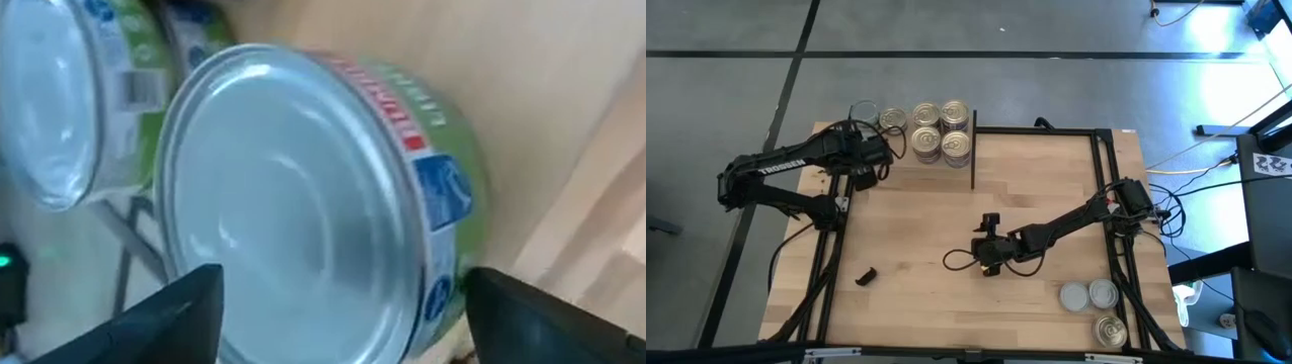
Question: Tell me if point (435, 301) is nearer to the camera than 0.2 meters.
Answer: yep

Question: Camera distance of point (640, 170), in m?
Answer: 0.249

Question: Looking at this photo, would you say point (377, 183) is nearer to the camera than point (136, 92)?
Answer: yep

Question: Depth of point (2, 40) from the viewer, in m?
Answer: 0.184

Question: Less than 0.063 meters between the lens and point (536, 182)?
Answer: nope

Question: Give me the range from the camera to point (570, 204). (Unit: m)
Answer: 0.270

Question: Can you measure point (536, 182) to point (136, 92), in m?
Answer: 0.125

